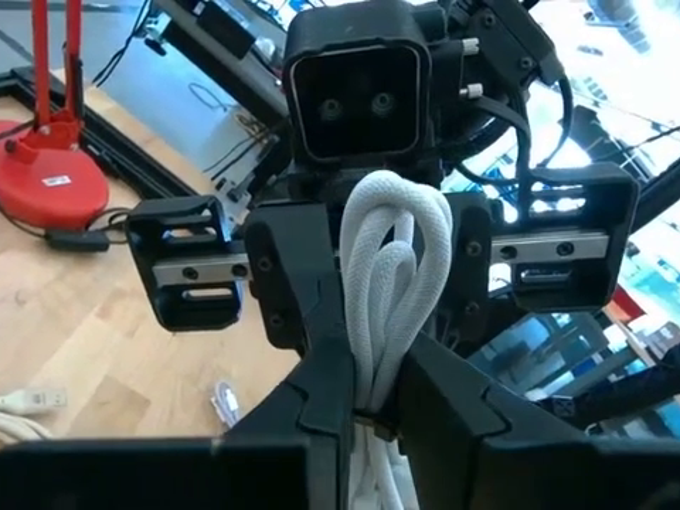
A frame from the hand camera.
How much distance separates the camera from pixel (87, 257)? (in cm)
48.9 centimetres
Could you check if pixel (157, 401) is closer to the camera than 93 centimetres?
yes
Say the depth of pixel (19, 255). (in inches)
16.9 inches
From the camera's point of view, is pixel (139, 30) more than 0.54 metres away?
yes
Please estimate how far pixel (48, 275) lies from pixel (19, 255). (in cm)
3.2 centimetres
